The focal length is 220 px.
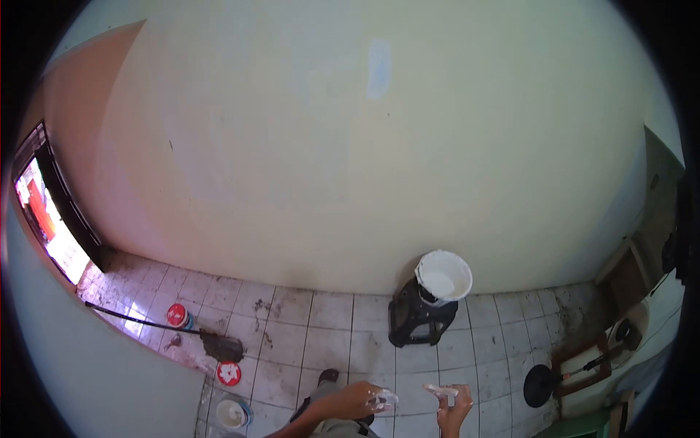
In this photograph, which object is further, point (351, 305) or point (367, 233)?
point (351, 305)

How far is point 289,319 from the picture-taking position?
149.3cm

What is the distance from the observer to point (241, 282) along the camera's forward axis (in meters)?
1.673

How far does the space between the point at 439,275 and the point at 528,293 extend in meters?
1.399

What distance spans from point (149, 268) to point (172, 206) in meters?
1.474

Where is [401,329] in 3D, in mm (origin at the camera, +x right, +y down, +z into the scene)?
(319, 637, 1265)

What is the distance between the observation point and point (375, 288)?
5.038 feet

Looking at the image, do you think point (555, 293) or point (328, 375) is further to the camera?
point (555, 293)

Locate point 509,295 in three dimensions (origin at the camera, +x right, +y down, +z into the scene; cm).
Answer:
(143.6, 61.2, 158.0)

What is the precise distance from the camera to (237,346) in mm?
1254

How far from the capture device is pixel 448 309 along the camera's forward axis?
1102mm

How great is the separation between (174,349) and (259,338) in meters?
0.832

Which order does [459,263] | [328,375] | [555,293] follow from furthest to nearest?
[555,293], [328,375], [459,263]

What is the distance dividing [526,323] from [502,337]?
0.322 m

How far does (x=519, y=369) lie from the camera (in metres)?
1.042

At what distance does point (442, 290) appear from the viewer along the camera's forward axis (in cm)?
97.8

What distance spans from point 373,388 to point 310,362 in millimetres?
1165

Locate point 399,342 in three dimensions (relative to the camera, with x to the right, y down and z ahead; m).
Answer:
(0.327, 0.757, 1.315)

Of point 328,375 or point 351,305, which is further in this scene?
point 351,305

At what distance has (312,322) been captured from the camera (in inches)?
58.24

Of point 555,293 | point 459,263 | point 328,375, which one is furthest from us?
point 555,293

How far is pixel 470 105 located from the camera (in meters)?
1.860

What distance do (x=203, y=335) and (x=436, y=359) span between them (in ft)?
5.602
